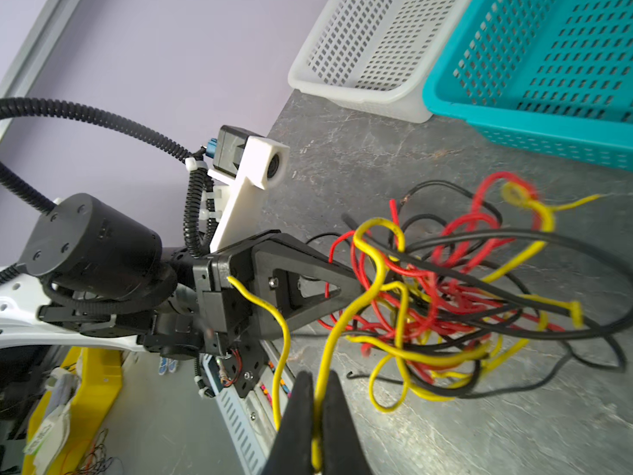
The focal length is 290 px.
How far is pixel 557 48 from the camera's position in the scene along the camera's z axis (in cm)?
31.7

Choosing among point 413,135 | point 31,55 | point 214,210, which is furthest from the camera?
point 31,55

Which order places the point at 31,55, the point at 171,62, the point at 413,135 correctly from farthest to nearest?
1. the point at 171,62
2. the point at 31,55
3. the point at 413,135

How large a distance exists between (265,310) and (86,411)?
0.720 metres

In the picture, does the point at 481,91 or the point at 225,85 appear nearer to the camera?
the point at 481,91

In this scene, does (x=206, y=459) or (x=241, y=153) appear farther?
(x=206, y=459)

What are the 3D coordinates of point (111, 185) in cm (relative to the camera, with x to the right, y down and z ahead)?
(-41.7, -9.9, 58.4)

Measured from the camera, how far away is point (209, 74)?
0.601m

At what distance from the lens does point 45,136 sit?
0.498m

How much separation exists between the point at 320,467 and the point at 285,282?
15.0 centimetres

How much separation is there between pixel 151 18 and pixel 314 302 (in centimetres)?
59.3

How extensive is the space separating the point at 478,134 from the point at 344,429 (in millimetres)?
373

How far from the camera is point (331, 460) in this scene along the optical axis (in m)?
0.063

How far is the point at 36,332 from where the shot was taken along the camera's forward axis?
287 millimetres

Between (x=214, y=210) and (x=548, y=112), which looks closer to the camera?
(x=214, y=210)

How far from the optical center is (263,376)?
0.445m

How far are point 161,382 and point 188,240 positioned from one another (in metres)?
0.529

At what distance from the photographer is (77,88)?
49.3cm

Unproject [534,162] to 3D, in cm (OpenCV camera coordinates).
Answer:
(22.9, -7.4, 30.2)

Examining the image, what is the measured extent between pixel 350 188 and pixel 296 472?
41.5 centimetres

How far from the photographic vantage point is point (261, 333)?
0.709ft

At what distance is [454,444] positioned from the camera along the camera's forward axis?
27.5 cm

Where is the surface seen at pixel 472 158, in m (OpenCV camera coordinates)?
(0.186, -0.089, 0.344)
